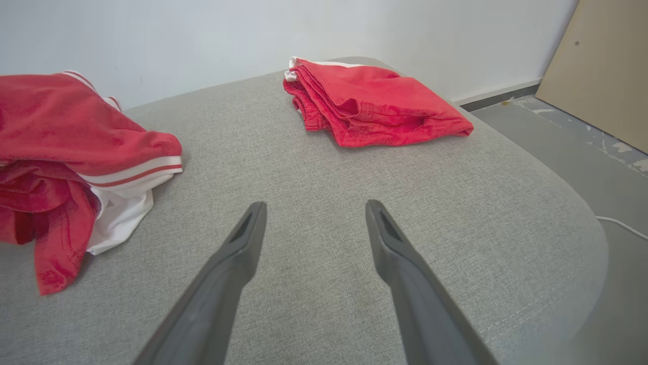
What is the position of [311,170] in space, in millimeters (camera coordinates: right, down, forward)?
(-12, -30, 244)

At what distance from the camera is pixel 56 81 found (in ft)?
0.591

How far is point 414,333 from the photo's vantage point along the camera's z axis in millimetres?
63

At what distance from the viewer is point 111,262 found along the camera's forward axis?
0.192 m

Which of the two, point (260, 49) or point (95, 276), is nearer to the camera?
point (95, 276)

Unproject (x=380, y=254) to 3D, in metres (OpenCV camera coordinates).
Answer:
(0.020, 0.019, 0.088)

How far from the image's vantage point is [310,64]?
295mm

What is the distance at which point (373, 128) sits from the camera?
24.5 centimetres

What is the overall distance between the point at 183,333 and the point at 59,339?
0.195m

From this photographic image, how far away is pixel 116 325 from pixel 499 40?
1.034m

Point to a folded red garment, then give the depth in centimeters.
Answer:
(375, 106), 24.0 centimeters

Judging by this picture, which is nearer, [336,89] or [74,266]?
[74,266]

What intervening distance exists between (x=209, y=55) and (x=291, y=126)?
405 mm

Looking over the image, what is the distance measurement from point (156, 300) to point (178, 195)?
3.81 inches

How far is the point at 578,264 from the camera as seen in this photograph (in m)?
0.190

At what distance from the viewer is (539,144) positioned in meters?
0.737

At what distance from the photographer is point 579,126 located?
777 millimetres

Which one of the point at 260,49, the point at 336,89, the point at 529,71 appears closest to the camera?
the point at 336,89
